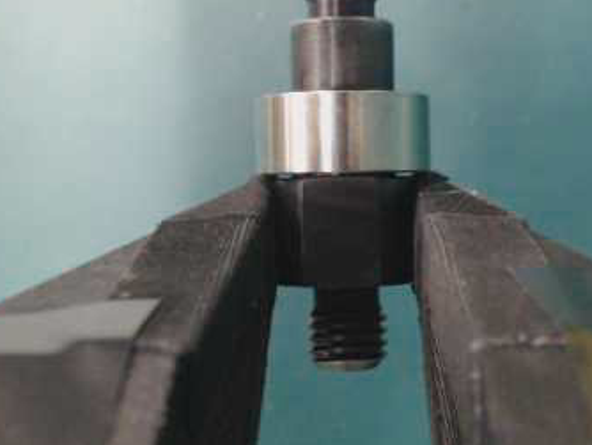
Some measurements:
Query: What is the depth value of the surface at x=346, y=167?
A) 7.1 cm
B) 14.7 cm
Result: B
Query: What's farther from the viewpoint: the surface at x=0, y=167 or the washer at pixel x=341, y=130?
A) the surface at x=0, y=167
B) the washer at pixel x=341, y=130
Result: A
Query: please estimate depth for the shaft at pixel x=341, y=39
A) 25.9 cm
B) 5.3 cm
C) 9.0 cm
D) 15.2 cm
Result: D
Query: Please verify whether the lens is less than 8 cm from the surface at x=350, y=312.
A) No
B) Yes
Result: A
